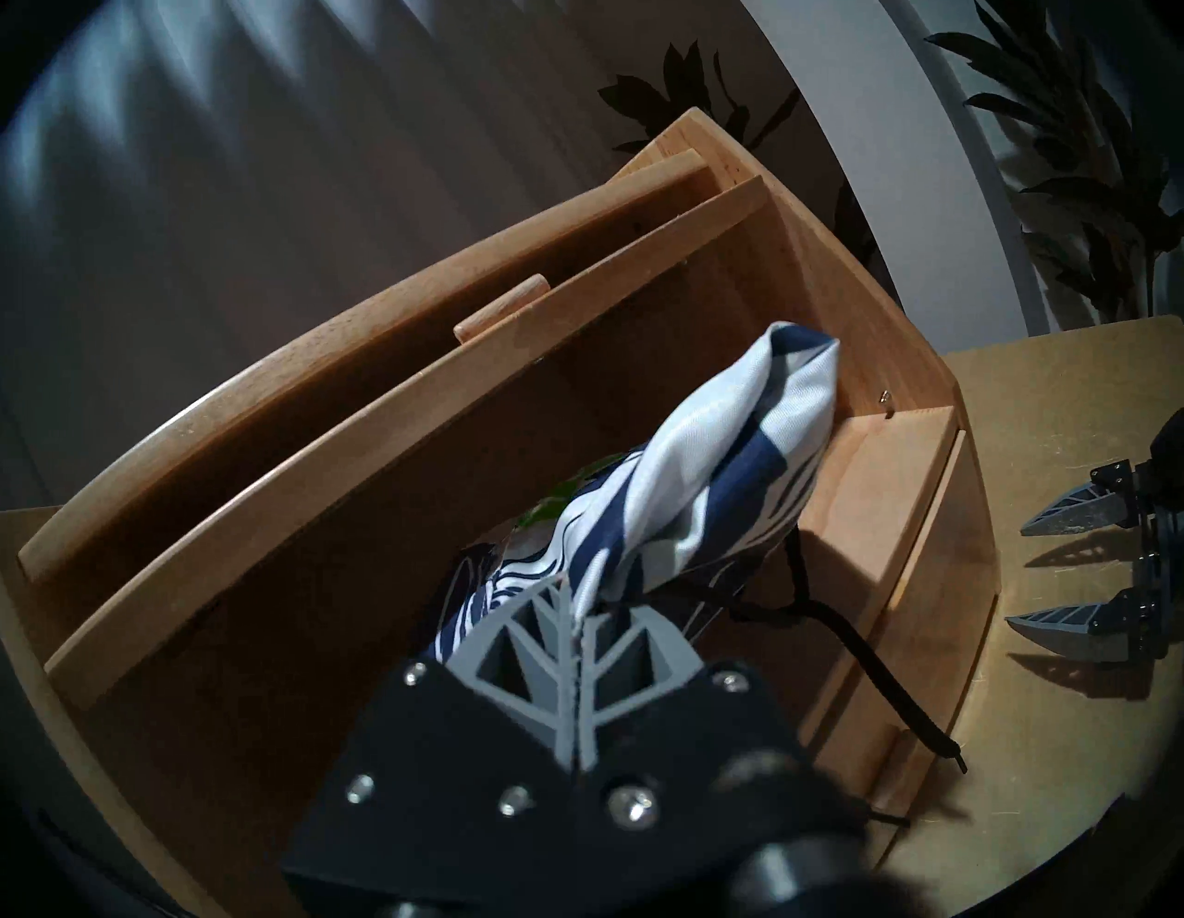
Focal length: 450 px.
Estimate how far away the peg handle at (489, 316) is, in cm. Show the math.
Real size ≈ 4.1 cm
Endpoints: (456, 338), (546, 280)
Size in the image = √((546 - 456)² + (338 - 280)²) = 107 px
Distance from the camera = focal length × real size / size in the image = 450 × 4.1 / 107 = 17.2 cm
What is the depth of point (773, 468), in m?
0.111
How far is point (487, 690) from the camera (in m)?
0.074
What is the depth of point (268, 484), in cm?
11.5
